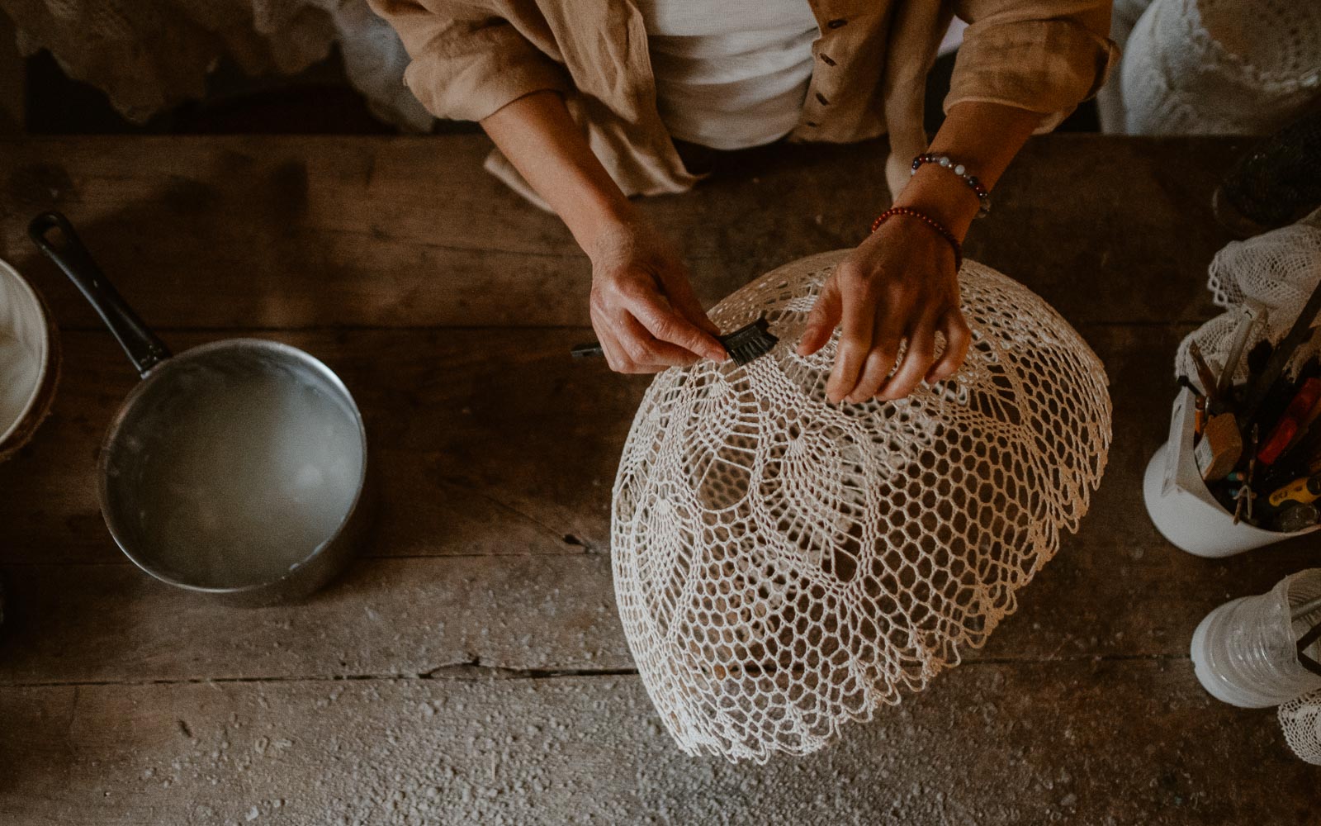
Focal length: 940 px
- Measure longest side of the beaded bracelet seen at (929, 224). Tell me briefly.
- About 57 mm, I think.
- What is the longest dimension of the small paintbrush? Tell me briefly.
- 132 mm, roughly.
- Quick check: the crocheted lampshade wider than 200 mm?
- yep
- Which is at a greater distance from the camera, the metal saucepan or the crocheted lampshade? Answer in a sentence.
- The metal saucepan lies farther out.
- how long the metal saucepan is? Answer in a sentence.
- My estimate is 397 mm.
- Depth estimate for the beaded bracelet seen at (929, 224), please. Tell me briefly.
- About 627 mm from the camera.
